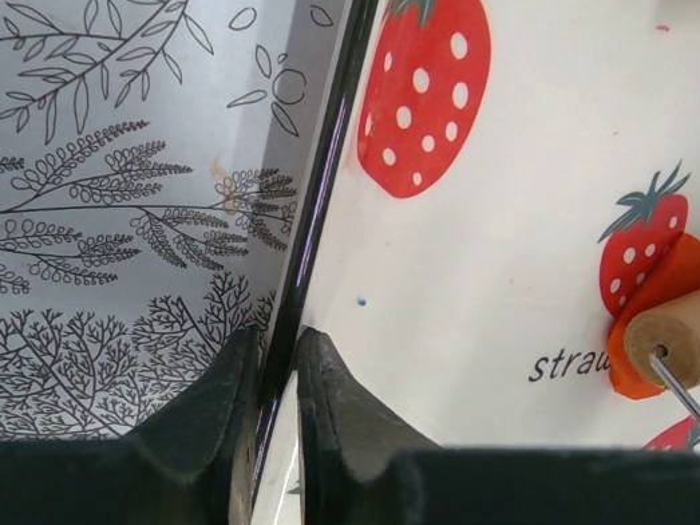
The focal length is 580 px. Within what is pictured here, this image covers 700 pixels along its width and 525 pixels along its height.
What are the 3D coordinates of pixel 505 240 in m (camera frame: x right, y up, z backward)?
(0.048, 0.007, -0.185)

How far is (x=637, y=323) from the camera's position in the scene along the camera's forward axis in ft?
0.75

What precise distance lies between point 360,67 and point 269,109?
22 millimetres

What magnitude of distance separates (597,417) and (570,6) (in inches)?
7.28

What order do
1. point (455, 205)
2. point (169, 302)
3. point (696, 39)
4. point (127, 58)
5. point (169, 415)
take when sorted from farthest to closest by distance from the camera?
1. point (696, 39)
2. point (455, 205)
3. point (169, 302)
4. point (127, 58)
5. point (169, 415)

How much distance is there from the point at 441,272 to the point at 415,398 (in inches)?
1.87

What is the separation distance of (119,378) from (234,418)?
6.5 centimetres

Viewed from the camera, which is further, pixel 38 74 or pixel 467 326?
pixel 467 326

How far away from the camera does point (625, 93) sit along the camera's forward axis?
0.603 ft

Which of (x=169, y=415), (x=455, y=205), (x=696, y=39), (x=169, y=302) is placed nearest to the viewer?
(x=169, y=415)

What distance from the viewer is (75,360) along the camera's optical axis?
0.13 metres

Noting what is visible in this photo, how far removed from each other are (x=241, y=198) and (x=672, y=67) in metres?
0.14

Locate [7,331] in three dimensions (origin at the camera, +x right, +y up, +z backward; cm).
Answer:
(-7.4, -1.5, -11.6)

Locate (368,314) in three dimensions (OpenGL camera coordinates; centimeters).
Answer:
(0.5, -1.5, -16.8)

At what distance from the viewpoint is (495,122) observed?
0.530ft

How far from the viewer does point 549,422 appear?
250 mm

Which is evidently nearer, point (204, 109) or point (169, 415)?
point (169, 415)

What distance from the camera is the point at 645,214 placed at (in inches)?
8.59

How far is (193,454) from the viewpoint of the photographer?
0.220 ft

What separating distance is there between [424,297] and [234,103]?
0.09 metres

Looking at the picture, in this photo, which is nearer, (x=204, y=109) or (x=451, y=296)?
(x=204, y=109)

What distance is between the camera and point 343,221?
0.486 feet

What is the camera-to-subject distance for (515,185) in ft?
0.58
